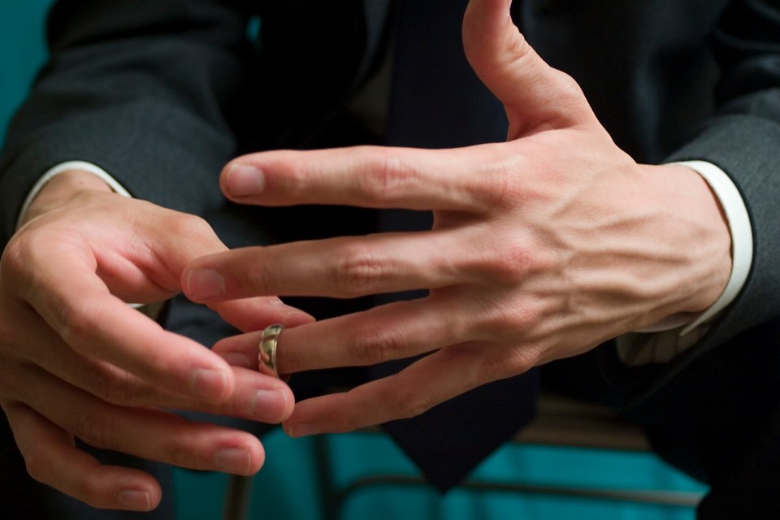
- the gold wedding ring at (269, 350) depth value (inches): 16.1
- the spot at (316, 420) observed depth (inches): 17.1
- farther item, the spot at (201, 177) vs the spot at (541, 117): spot at (201, 177)
